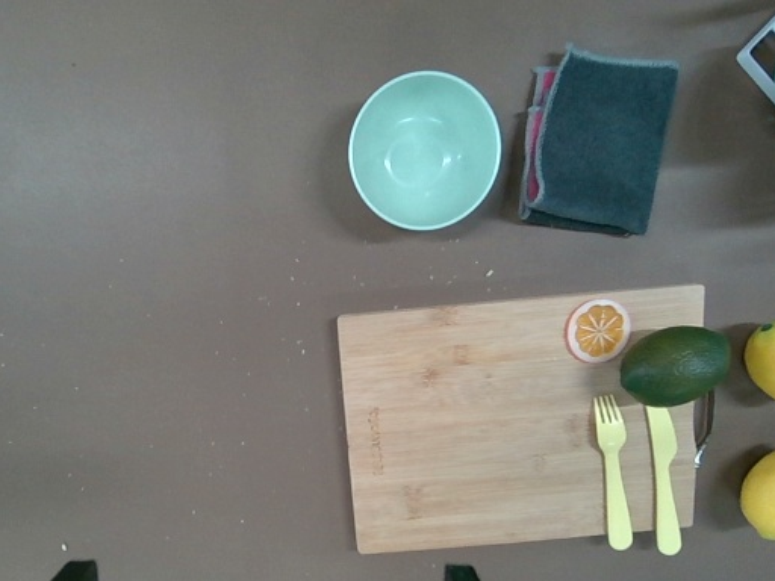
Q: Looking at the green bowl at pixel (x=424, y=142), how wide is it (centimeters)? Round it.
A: Around 12 centimeters
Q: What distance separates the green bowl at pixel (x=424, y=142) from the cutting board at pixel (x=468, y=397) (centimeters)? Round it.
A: Around 23 centimeters
